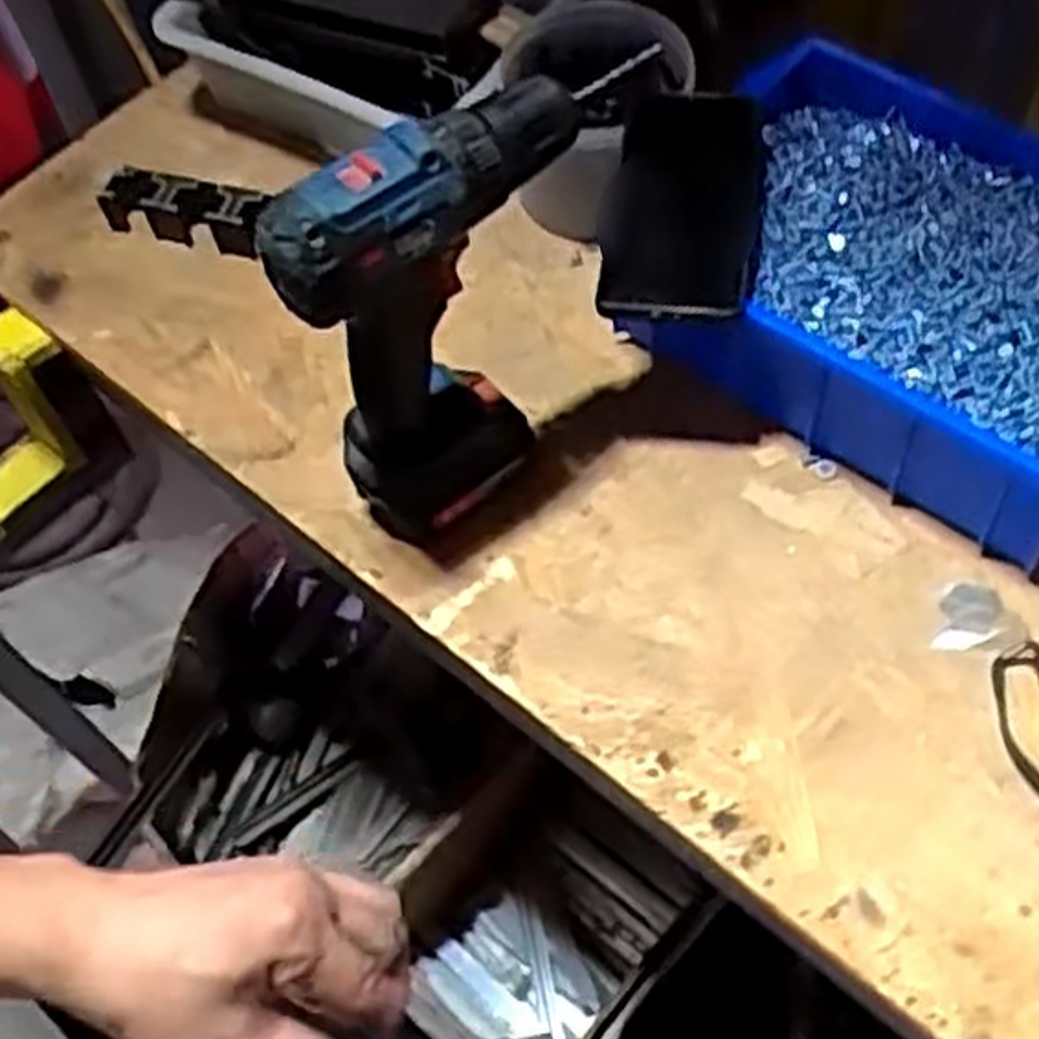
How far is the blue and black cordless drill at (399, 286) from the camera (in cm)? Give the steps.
Opposite edges: (254, 227), (661, 55)
Real size: about 22.1 cm
Size in pixels = sqrt((661 - 254)^2 + (227 - 55)^2) = 442 px
Focal length: about 1240 px
Distance from the camera = focal length * real size / size in pixels = 1240 * 22.1 / 442 = 62.0 cm
